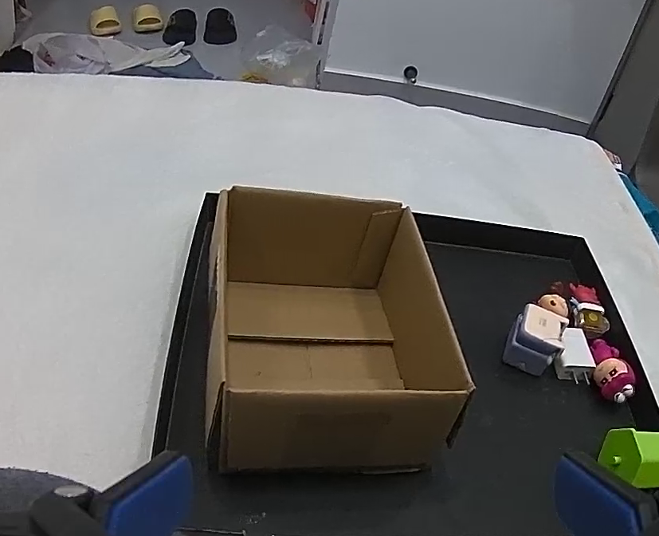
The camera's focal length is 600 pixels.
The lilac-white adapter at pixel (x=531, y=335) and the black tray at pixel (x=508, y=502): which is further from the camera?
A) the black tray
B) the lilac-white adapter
B
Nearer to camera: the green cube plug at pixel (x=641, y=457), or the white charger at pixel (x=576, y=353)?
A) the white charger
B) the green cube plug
B
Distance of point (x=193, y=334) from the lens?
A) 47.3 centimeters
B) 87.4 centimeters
A
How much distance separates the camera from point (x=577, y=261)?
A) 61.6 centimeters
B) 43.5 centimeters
A
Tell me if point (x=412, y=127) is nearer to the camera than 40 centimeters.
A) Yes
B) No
B
